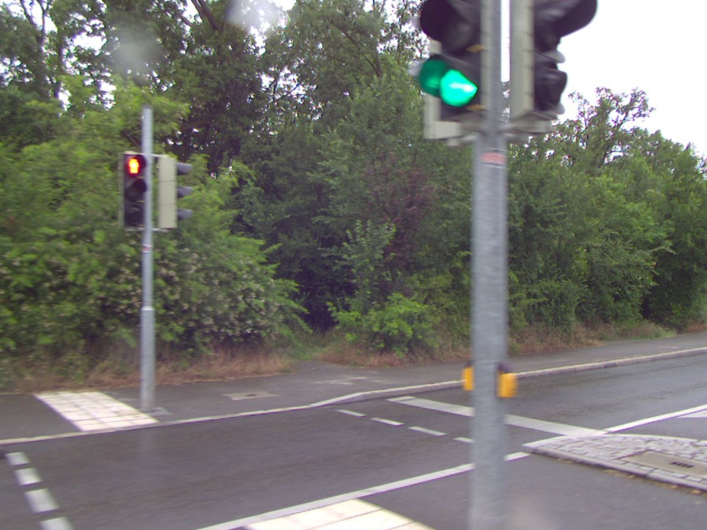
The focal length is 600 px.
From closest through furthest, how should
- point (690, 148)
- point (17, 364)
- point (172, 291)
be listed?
point (17, 364) < point (172, 291) < point (690, 148)

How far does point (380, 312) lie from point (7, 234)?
7.47 m

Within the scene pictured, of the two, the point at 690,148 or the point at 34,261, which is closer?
the point at 34,261

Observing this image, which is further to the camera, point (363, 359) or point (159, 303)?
point (363, 359)

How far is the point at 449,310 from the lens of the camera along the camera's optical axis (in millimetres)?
15517

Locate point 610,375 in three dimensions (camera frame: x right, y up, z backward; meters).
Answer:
(4.64, -1.94, -11.22)

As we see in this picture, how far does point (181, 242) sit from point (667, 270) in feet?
83.1

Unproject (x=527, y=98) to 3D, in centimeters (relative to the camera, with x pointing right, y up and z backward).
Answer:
(89, 82, -316)

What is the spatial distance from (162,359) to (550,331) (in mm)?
11745

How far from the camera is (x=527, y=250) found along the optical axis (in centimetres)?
1774

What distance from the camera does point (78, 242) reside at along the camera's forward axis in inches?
385

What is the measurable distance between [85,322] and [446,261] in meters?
9.37

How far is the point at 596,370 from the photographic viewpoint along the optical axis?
1210 cm

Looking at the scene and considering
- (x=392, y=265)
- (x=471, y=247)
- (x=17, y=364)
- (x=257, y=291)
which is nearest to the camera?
(x=471, y=247)

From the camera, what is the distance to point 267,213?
20321 mm

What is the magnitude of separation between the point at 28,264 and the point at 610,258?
64.1 ft

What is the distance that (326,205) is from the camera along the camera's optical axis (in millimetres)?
17004

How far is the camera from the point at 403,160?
49.9 feet

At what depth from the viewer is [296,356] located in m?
14.1

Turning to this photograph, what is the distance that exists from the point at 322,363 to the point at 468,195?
30.5 ft

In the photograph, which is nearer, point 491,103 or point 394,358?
point 491,103

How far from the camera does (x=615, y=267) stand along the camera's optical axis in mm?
23215

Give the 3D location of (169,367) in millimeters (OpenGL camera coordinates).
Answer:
(-3345, -1785, -10617)
